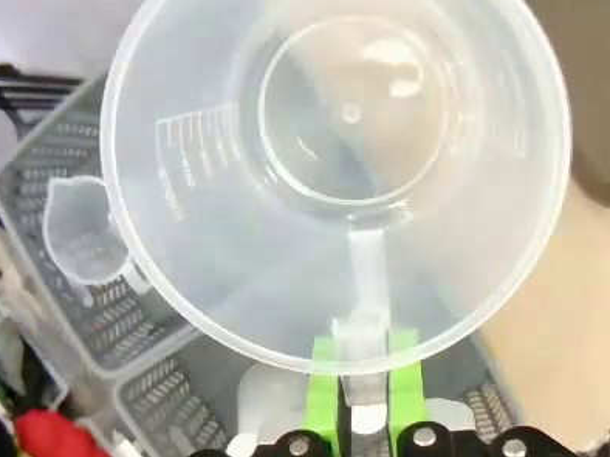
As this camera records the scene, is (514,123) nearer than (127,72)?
No

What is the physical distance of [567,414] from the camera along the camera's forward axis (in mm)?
541

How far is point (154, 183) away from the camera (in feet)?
0.424

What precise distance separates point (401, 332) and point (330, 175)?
3.11 inches

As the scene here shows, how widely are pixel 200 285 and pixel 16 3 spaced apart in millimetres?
1840

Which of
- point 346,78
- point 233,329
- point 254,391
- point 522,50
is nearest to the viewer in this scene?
point 522,50

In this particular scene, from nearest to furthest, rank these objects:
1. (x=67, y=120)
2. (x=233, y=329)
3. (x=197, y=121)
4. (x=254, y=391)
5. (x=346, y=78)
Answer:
(x=233, y=329) → (x=197, y=121) → (x=346, y=78) → (x=67, y=120) → (x=254, y=391)

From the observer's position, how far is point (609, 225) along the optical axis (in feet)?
1.668

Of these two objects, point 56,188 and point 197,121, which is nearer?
point 197,121

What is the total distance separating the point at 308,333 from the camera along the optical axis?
5.30 inches

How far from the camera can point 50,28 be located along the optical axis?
60.60 inches

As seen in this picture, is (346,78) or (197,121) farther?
(346,78)

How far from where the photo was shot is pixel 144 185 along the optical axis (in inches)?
4.90

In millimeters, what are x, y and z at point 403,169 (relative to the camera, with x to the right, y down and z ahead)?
(34, -20, 192)

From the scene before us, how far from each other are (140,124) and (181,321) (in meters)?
0.481

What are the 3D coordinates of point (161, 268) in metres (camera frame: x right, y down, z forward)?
(-0.031, 0.009, 0.120)

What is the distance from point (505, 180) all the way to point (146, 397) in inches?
18.48

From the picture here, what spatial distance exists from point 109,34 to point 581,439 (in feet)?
5.016

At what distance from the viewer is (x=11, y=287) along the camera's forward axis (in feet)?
5.478

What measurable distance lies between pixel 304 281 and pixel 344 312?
0.70 inches

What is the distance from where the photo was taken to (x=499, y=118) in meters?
0.138

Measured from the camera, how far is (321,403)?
0.398 ft

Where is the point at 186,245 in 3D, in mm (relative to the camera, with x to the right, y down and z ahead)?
(-29, 4, 134)
